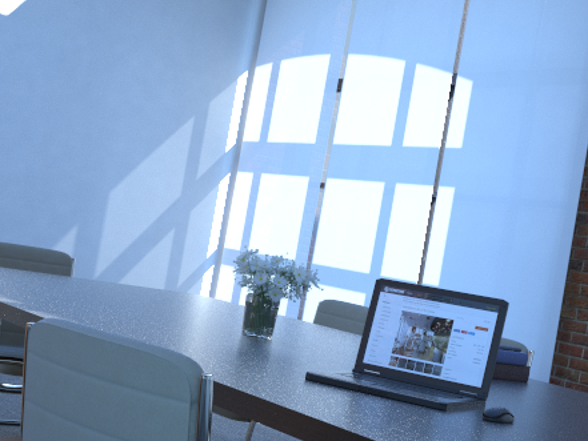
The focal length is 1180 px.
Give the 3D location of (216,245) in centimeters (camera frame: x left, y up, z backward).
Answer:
(62, -21, -962)

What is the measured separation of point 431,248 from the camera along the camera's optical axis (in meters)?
7.39

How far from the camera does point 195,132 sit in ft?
31.0

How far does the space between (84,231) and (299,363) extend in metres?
5.84

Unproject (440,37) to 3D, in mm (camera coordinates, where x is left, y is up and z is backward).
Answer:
(-955, 1188, -7642)

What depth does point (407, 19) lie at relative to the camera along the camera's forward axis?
7.98 meters

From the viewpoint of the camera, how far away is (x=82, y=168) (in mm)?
8955

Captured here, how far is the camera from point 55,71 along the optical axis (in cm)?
879

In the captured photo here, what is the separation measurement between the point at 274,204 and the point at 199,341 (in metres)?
5.48

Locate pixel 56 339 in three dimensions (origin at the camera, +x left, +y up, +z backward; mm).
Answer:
(437, -220, -2215)

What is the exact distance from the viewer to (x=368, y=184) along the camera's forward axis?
26.4 feet

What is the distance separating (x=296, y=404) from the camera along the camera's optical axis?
96.8 inches

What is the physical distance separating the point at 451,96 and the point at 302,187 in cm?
129

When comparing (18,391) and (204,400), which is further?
(18,391)

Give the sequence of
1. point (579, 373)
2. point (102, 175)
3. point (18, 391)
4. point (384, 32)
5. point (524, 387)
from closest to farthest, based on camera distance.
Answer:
1. point (18, 391)
2. point (524, 387)
3. point (579, 373)
4. point (384, 32)
5. point (102, 175)

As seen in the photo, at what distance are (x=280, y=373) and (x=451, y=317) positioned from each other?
18.9 inches

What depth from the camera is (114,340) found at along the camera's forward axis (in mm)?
2087

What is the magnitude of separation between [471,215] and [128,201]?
123 inches

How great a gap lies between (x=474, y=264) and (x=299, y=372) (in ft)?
13.3

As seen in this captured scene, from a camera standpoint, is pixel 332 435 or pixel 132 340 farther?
pixel 332 435

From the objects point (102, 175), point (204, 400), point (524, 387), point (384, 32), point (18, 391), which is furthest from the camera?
point (102, 175)

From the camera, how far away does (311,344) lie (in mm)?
4192

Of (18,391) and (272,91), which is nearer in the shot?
(18,391)
